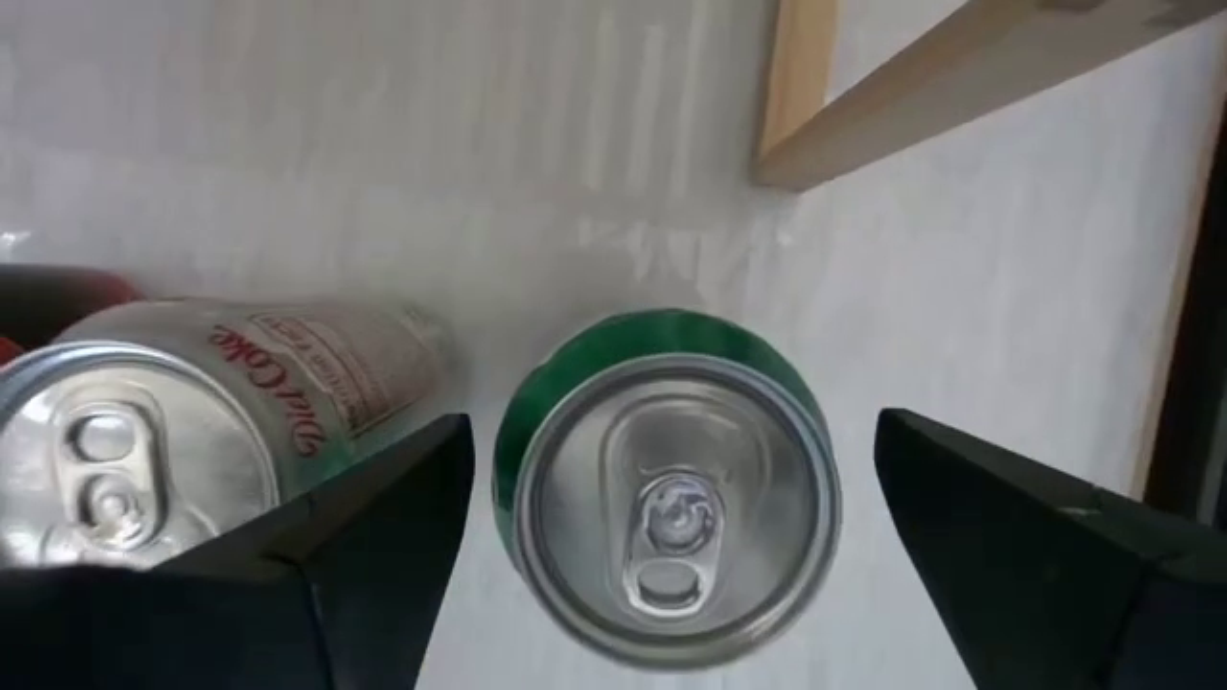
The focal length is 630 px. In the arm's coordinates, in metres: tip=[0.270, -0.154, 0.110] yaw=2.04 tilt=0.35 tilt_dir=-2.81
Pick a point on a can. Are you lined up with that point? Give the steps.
Can: at (666, 478)
Going straight down, the gripper lands at: (669, 447)
Error right in the picture ≈ -0.002 m
Error up in the picture ≈ -0.002 m
Picture right, in the arm's axes = (cos(yaw), sin(yaw)) = (cos(2.04), sin(2.04)) = (-0.452, 0.892)
Picture up, in the arm's axes = (-sin(yaw), cos(yaw)) = (-0.892, -0.452)
Move = error right × picture right + error up × picture up = -0.002 × (-0.452, 0.892) + (-0.002) × (-0.892, -0.452) = (0.003, -0.001) m
Target = tip + move = (0.270, -0.154) + (0.003, -0.001) = (0.273, -0.155) m
Distance to move = √(0.003² + (-0.001)²) = 0.003 m
Lined up (within 0.02 m)? 0.003 < 0.02, so yes
